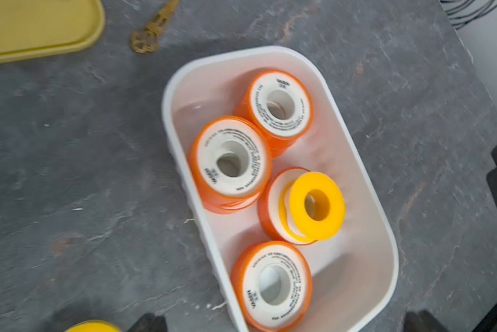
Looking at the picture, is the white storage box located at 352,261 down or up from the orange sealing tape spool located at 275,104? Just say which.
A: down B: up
A
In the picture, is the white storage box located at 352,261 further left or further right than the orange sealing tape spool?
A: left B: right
B
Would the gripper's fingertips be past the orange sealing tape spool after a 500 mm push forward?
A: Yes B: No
A
